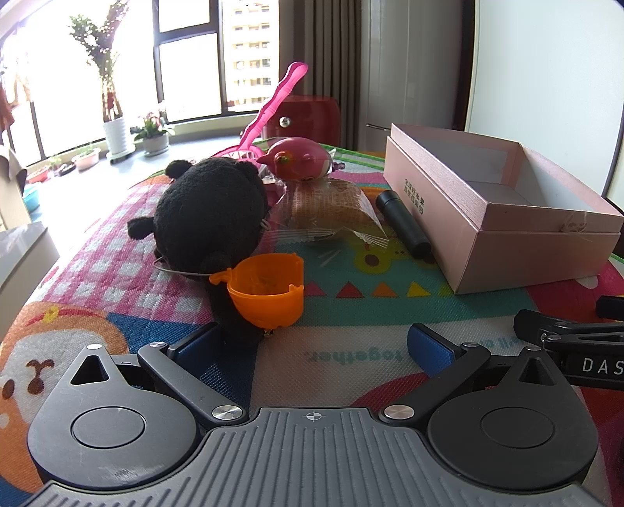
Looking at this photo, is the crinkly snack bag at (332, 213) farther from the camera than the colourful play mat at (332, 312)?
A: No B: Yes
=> B: Yes
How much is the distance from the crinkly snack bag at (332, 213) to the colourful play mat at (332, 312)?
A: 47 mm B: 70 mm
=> B: 70 mm
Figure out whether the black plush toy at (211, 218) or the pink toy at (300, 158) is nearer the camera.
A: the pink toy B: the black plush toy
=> B: the black plush toy
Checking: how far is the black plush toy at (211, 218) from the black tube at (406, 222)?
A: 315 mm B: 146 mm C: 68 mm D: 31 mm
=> B: 146 mm
